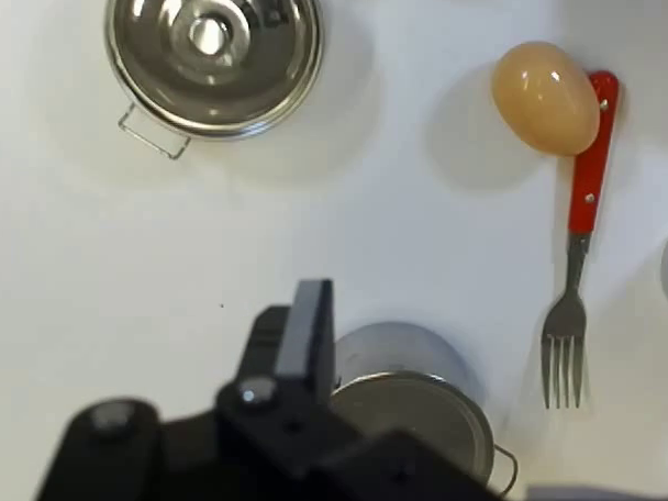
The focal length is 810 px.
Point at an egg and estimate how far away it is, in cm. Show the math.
Pixel: (542, 89)
Endpoints: (503, 56), (591, 144)
Size in pixels = sqrt((591 - 503)**2 + (144 - 56)**2) = 124 px
True size ~ 6.1 cm
Distance = focal length * true size / size in pixels = 810 * 6.1 / 124 = 39.8 cm
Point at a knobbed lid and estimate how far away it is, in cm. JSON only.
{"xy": [214, 34], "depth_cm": 37.5}
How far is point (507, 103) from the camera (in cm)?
39.6
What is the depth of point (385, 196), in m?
0.44
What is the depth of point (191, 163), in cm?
42.7
